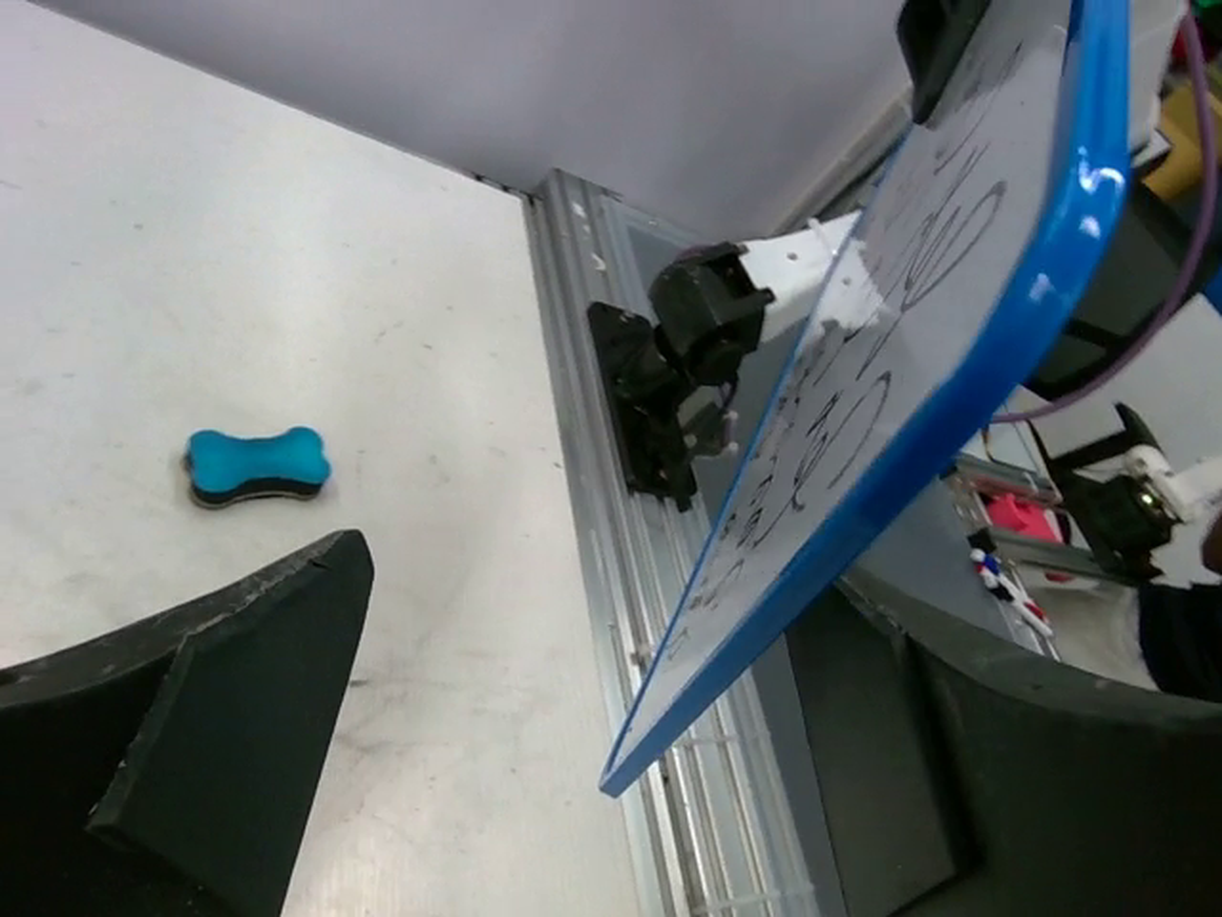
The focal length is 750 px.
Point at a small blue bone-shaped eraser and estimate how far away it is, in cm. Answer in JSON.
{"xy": [231, 469], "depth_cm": 39.9}
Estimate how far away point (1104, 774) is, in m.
0.055
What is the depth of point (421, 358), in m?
0.547
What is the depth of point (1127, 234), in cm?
166.7
